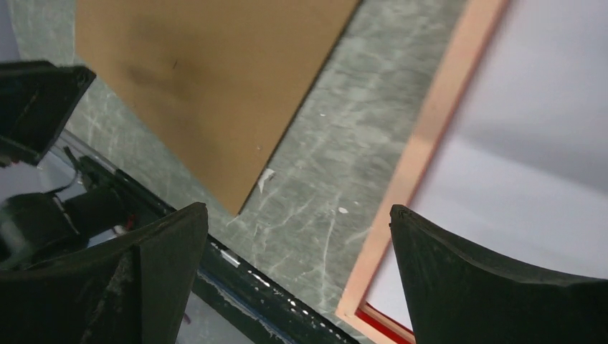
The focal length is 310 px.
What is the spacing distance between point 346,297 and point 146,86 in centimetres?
30.7

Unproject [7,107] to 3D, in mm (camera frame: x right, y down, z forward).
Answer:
(-208, -43, 213)

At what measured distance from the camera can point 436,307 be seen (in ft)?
0.309

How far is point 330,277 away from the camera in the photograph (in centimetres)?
30.1

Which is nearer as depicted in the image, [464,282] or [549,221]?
[464,282]

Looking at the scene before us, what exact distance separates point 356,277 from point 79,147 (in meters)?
0.491

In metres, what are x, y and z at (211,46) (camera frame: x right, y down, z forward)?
(-0.087, -0.111, 0.276)

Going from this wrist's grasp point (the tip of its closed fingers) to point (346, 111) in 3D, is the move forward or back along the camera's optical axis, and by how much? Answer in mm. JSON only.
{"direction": "forward", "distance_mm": 82}

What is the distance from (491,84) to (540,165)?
5.5 centimetres

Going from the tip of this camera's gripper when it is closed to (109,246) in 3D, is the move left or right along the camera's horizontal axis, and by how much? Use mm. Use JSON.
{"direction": "left", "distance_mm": 53}

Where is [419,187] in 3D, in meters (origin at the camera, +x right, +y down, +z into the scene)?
(0.077, 0.012, 0.217)

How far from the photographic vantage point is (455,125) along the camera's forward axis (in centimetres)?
19.4

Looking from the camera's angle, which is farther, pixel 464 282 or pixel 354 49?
pixel 354 49

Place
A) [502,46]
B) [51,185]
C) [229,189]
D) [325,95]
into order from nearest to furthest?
[502,46] < [325,95] < [229,189] < [51,185]

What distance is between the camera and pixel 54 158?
56.6cm

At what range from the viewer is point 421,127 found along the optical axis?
7.39 inches

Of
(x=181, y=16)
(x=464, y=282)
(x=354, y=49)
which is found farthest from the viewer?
(x=181, y=16)

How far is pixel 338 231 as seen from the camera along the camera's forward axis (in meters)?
0.275

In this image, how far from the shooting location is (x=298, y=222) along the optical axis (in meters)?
0.297

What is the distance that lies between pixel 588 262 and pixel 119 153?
0.509 m

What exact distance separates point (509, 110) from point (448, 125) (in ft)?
0.109

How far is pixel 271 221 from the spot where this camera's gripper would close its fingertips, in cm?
17.5

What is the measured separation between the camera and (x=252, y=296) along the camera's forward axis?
38.4 centimetres

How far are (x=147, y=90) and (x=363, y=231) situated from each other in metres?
0.282

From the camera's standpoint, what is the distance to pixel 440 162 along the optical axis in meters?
0.207

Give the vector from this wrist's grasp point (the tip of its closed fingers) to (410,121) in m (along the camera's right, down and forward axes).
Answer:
(0.073, -0.052, 0.060)

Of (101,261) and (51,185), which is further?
(51,185)
